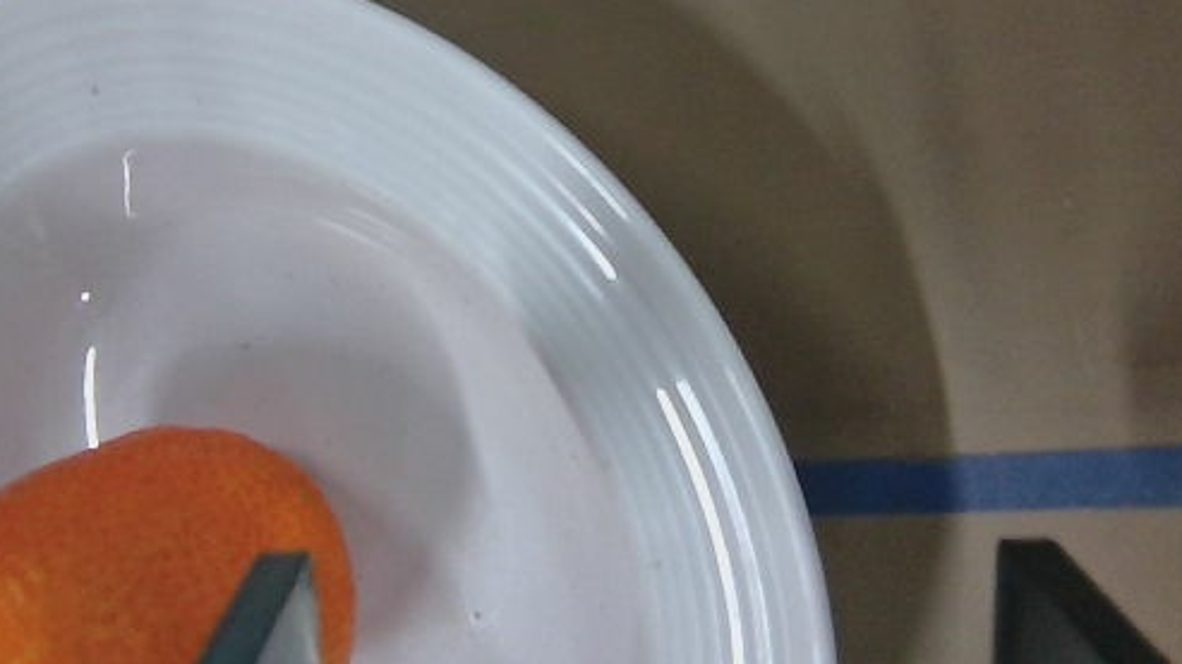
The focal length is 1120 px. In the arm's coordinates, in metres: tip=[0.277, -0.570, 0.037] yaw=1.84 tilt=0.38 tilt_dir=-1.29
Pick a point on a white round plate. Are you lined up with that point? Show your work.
White round plate: pixel (164, 190)
Spot straight below the gripper: (678, 524)
Error right in the image ≈ -0.099 m
Error up in the image ≈ 0.050 m
Image right, in the arm's axes = (cos(yaw), sin(yaw)) = (cos(1.84), sin(1.84)) = (-0.266, 0.964)
Image up, in the arm's axes = (-sin(yaw), cos(yaw)) = (-0.964, -0.266)
Move = error right × image right + error up × image up = -0.099 × (-0.266, 0.964) + 0.050 × (-0.964, -0.266) = (-0.022, -0.109) m
Goal = tip + move = (0.277, -0.570) + (-0.022, -0.109) = (0.255, -0.679) m
Length of the move = √((-0.022)² + (-0.109)²) = 0.111 m
Lined up (within 0.02 m)? 0.111 ≥ 0.02, so no
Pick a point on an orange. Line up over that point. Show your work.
Orange: pixel (77, 593)
Spot straight below the gripper: (678, 524)
Error right in the image ≈ -0.085 m
Error up in the image ≈ -0.008 m
Image right, in the arm's axes = (cos(yaw), sin(yaw)) = (cos(1.84), sin(1.84)) = (-0.266, 0.964)
Image up, in the arm's axes = (-sin(yaw), cos(yaw)) = (-0.964, -0.266)
Move = error right × image right + error up × image up = -0.085 × (-0.266, 0.964) + (-0.008) × (-0.964, -0.266) = (0.030, -0.080) m
Goal = tip + move = (0.277, -0.570) + (0.030, -0.080) = (0.307, -0.650) m
Length of the move = √(0.030² + (-0.080)²) = 0.085 m
Lined up already (within 0.02 m)? 0.085 ≥ 0.02, so no
